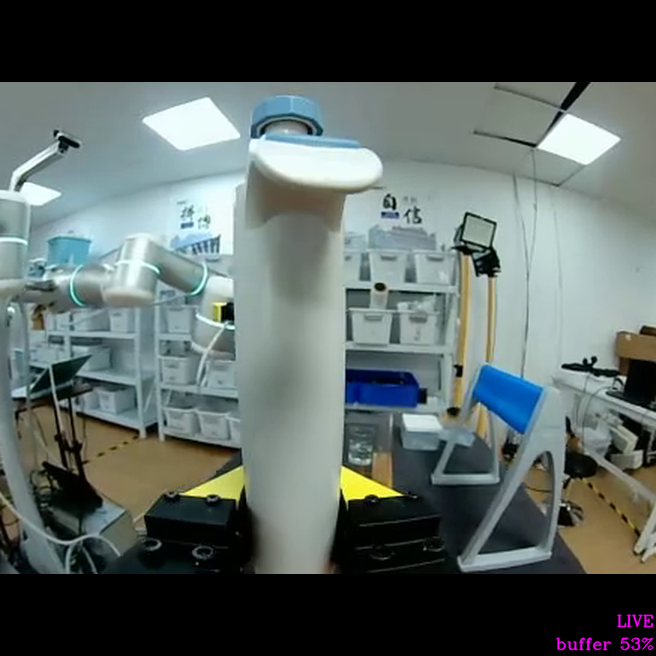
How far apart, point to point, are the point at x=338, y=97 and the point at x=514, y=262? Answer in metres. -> 1.99 metres
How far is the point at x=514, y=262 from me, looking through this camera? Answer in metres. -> 2.48 metres
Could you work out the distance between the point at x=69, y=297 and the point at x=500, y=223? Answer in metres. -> 3.09 metres
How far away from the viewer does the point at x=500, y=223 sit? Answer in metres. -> 2.51 metres
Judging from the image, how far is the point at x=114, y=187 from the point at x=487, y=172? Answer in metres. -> 4.00 metres
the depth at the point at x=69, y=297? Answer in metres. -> 0.68 metres
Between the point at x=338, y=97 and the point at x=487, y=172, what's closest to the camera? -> the point at x=338, y=97
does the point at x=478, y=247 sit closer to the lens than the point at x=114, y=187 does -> yes
